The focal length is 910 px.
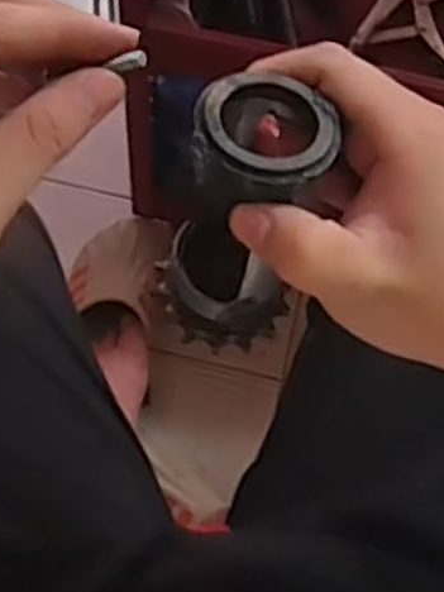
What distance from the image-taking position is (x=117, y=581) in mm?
469

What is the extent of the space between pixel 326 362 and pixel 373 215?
28.4 cm

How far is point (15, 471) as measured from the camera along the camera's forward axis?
0.480 metres

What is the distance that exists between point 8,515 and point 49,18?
0.901 feet

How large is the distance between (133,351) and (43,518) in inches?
23.55

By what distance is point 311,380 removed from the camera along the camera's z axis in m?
0.601

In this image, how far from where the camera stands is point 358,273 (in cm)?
29.8

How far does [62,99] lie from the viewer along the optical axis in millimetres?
287

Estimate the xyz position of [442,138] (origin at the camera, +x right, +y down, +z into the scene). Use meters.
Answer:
(0.077, -0.055, 0.313)

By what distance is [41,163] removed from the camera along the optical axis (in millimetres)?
287

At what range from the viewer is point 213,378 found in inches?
43.92

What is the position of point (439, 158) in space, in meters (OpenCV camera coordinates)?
(0.076, -0.048, 0.312)

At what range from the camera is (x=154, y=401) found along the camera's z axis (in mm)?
1119

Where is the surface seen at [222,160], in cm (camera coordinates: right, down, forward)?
(0.0, -4.4, 29.4)

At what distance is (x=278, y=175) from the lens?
0.295m

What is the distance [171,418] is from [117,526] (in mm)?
635

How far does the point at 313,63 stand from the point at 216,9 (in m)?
0.630
